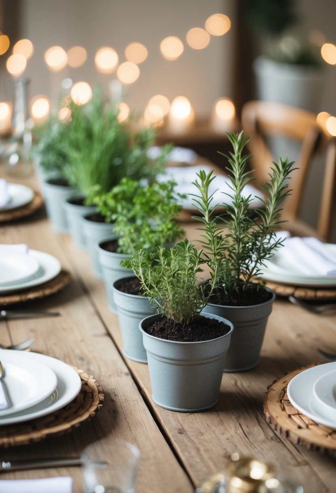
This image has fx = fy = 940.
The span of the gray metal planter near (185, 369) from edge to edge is 14 cm.
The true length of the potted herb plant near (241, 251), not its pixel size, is 33 cm.
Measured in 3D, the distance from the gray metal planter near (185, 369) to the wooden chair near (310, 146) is 139 cm.
